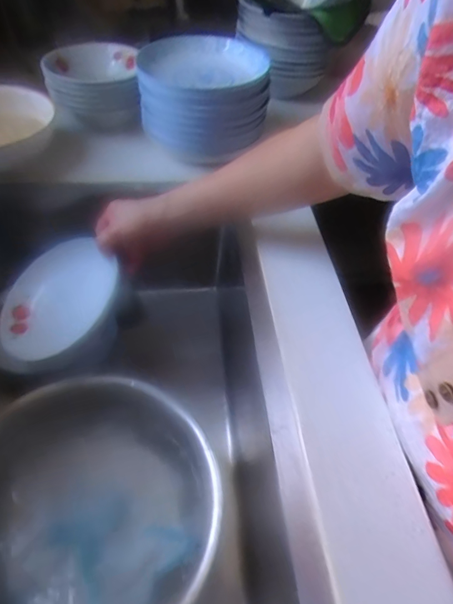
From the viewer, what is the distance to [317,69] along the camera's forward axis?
26.07 inches

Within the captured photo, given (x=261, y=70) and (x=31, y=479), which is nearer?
(x=31, y=479)

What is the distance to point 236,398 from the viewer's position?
628 mm

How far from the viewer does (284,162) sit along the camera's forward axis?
405 mm

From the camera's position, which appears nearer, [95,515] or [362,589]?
[362,589]

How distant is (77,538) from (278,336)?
28.8 centimetres

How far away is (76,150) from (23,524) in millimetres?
456

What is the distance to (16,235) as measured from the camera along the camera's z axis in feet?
2.00

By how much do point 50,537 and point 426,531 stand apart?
1.136ft

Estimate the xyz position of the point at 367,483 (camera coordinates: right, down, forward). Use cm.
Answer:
(11.0, 14.2, 32.0)

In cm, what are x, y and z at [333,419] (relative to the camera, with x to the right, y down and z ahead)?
(9.3, 10.3, 35.6)

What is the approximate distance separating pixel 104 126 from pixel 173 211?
0.25 meters

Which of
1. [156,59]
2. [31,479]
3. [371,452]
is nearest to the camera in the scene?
[371,452]

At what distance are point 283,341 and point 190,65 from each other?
417mm

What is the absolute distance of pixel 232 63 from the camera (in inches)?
21.81

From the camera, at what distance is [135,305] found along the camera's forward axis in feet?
2.10

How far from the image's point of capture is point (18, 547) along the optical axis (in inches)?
15.49

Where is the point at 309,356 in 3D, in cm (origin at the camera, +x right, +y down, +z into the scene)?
(8.2, 5.4, 40.4)

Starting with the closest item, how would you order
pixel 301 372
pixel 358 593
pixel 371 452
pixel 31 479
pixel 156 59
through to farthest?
pixel 358 593
pixel 371 452
pixel 301 372
pixel 31 479
pixel 156 59

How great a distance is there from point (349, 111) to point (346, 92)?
0.044ft

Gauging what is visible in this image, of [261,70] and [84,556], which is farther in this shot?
[261,70]

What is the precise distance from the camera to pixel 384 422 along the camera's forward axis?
0.35m

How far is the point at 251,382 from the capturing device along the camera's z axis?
65.4 centimetres
